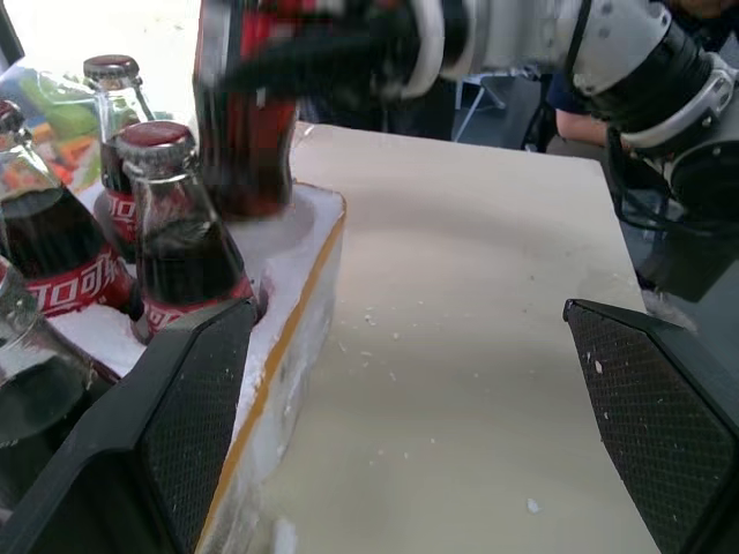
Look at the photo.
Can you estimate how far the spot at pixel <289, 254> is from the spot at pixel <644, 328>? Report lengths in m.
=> 0.20
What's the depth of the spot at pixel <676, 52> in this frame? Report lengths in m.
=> 0.24
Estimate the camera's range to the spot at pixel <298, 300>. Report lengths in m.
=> 0.23
